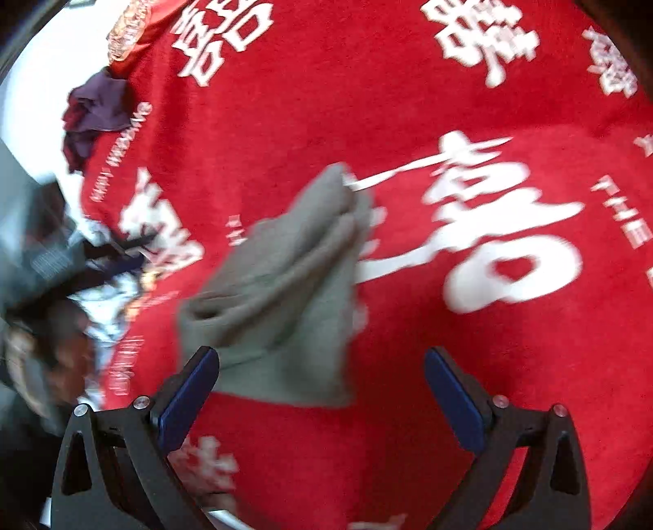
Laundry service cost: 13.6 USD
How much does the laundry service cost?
The laundry service costs 13.6 USD.

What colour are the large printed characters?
White

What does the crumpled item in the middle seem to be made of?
Soft fabric

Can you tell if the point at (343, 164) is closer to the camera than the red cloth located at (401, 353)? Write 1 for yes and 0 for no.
0

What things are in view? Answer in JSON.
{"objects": ["red cloth with white characters", "grey-green folded cloth", "dark purple cloth", "black and blue gripper jaws", "another gripper at the left", "blue and white patterned item"]}

